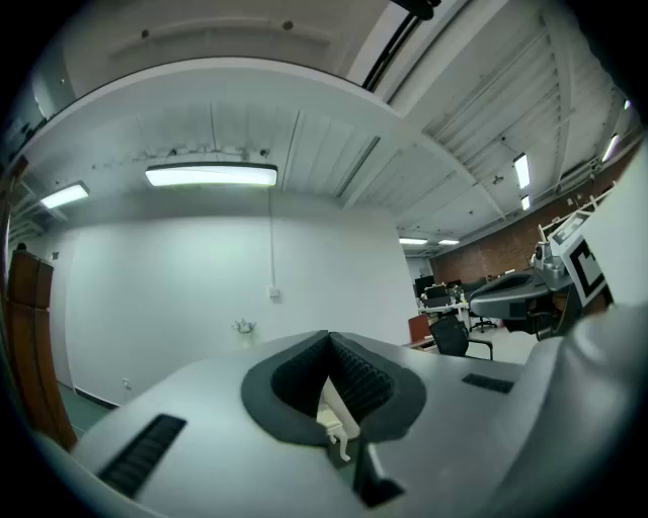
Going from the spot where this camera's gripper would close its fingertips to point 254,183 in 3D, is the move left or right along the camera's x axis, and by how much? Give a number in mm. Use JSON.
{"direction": "left", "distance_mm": 642}

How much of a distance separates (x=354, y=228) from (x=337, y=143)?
112.8cm

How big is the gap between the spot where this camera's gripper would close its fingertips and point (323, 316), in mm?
1546

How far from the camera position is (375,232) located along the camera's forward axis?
7.464 ft

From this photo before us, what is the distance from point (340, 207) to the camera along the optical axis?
216.9cm

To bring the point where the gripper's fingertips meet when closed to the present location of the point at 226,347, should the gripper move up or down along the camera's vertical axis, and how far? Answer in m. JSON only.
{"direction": "down", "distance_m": 0.756}

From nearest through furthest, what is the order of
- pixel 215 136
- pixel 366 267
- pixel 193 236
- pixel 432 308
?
pixel 215 136, pixel 193 236, pixel 366 267, pixel 432 308

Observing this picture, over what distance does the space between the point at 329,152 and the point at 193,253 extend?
1.755m

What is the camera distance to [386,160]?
141.6cm

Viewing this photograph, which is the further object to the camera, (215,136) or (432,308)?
(432,308)

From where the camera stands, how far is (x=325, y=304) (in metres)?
1.602

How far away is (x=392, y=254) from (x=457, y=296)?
9.017 ft

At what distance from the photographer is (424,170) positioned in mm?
1838

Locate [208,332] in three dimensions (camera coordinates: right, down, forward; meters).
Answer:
(-1.056, 0.675, 1.095)

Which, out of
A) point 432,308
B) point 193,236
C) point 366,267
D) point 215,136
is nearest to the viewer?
point 215,136

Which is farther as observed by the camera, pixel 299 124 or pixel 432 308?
pixel 432 308

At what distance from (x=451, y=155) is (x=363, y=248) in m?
1.632

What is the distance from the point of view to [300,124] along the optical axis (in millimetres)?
1097

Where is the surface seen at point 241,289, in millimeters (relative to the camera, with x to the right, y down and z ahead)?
(-803, 310, 1339)

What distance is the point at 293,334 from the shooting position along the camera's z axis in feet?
4.513

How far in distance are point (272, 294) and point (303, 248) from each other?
62.0 centimetres

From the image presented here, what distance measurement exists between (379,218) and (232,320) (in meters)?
2.465

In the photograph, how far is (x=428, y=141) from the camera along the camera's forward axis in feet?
3.645

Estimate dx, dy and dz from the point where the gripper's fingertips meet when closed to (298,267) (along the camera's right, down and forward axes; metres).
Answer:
(-0.304, 0.056, 1.521)

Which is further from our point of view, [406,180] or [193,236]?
[406,180]

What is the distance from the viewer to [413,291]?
2.192 m

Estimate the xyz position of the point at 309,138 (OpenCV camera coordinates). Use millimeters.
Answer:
(-157, -1155, 1252)
